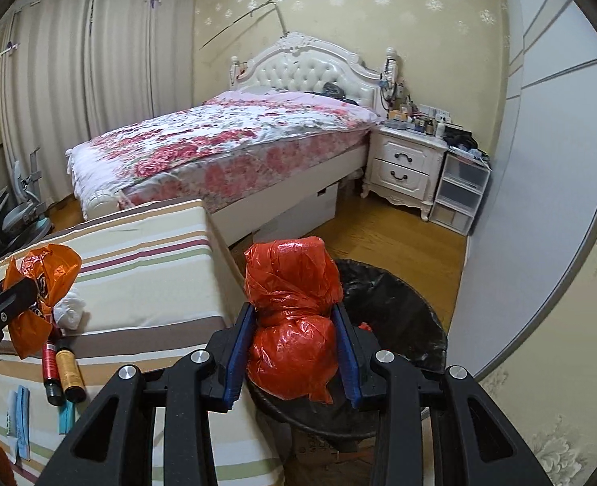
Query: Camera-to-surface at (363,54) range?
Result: I'd estimate 158.2 centimetres.
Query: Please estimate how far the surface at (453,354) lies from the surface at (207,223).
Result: 80.9 centimetres or so.
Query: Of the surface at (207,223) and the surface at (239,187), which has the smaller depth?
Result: the surface at (207,223)
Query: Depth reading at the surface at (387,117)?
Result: It's 170.3 centimetres away.
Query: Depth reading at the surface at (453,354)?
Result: Estimated at 64.0 centimetres.
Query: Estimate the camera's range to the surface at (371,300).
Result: Approximately 37.1 centimetres.
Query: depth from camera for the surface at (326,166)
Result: Depth: 127.9 centimetres.
